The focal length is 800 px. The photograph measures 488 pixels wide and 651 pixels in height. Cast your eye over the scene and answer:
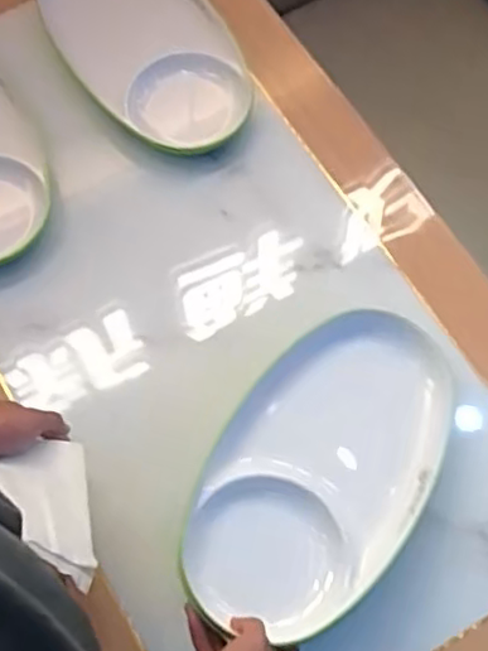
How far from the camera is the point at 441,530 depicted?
31.15 inches

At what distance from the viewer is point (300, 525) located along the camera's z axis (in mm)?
677

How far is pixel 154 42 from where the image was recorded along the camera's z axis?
1005mm

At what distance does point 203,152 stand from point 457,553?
0.516 metres

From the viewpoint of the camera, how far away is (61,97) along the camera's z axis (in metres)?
0.991

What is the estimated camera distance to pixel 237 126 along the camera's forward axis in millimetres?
926

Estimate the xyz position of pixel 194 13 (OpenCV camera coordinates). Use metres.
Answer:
(-0.058, -0.369, 1.014)

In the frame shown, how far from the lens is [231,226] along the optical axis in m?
1.681

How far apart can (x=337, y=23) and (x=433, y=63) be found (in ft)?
0.813

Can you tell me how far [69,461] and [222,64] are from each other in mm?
520

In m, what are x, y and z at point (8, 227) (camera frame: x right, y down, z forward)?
(-0.252, -0.101, 0.883)

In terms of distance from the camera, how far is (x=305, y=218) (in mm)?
993

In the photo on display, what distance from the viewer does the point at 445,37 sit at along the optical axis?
1.492 meters

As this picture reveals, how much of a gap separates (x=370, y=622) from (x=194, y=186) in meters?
0.551

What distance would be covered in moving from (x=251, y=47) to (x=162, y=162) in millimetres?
199

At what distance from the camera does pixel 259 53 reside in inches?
41.44

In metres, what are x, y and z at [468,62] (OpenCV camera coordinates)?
(0.393, -0.451, 1.449)
